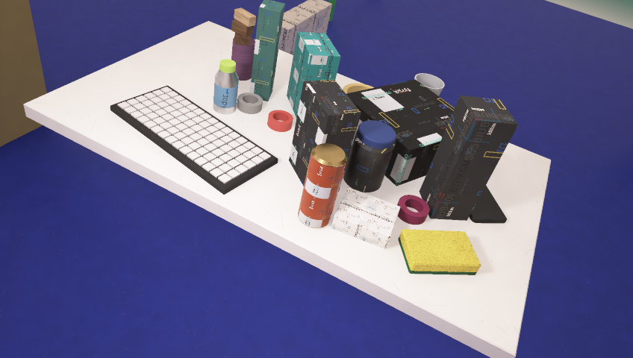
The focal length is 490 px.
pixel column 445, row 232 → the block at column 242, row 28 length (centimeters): 57.7
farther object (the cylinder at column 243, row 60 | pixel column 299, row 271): pixel column 299, row 271
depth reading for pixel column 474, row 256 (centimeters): 75.3
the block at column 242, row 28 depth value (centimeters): 100.3
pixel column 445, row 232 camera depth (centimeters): 78.2
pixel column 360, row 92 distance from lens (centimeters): 95.8
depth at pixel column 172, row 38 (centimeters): 116.6
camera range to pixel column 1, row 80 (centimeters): 167.6
